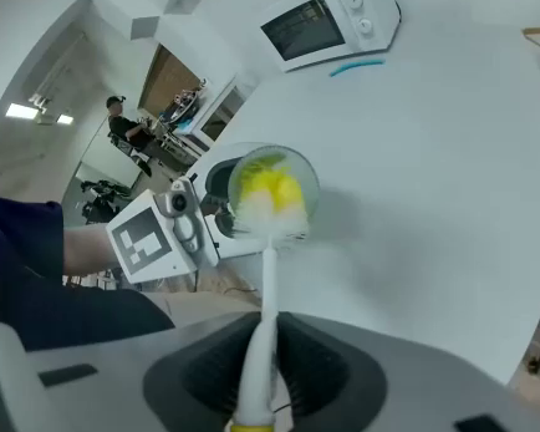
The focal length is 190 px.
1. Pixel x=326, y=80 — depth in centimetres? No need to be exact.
~49 cm.
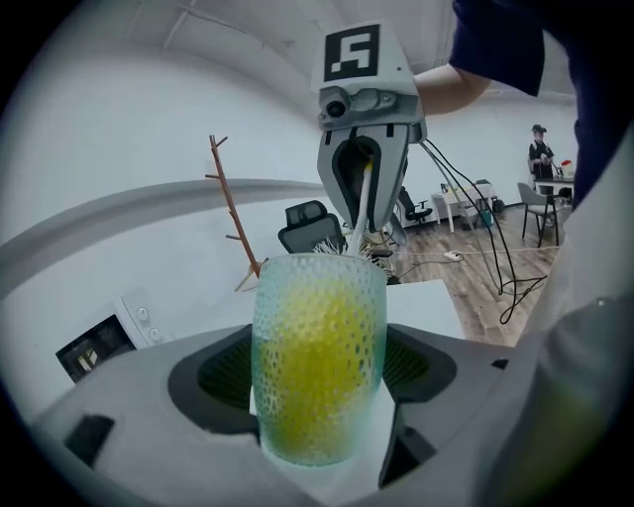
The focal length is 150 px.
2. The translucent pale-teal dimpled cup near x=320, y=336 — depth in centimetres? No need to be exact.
~7 cm.
